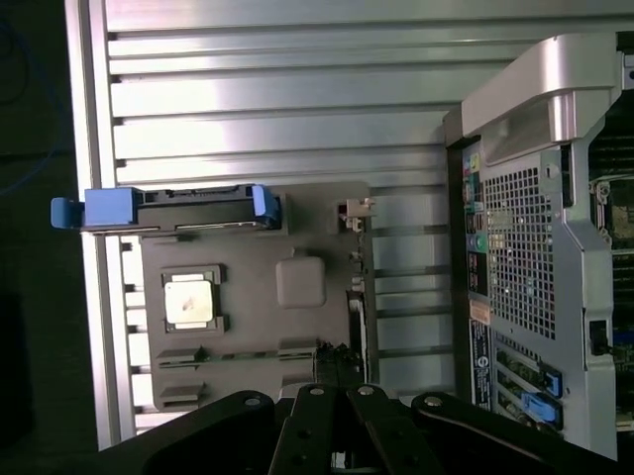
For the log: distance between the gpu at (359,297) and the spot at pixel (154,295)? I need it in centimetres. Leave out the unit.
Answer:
19.6
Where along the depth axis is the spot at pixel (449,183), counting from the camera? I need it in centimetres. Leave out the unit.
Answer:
36.2
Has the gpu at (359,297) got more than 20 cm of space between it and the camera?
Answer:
yes
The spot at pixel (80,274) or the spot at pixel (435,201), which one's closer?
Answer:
spot at pixel (435,201)
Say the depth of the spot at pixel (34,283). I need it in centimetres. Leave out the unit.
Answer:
123.1
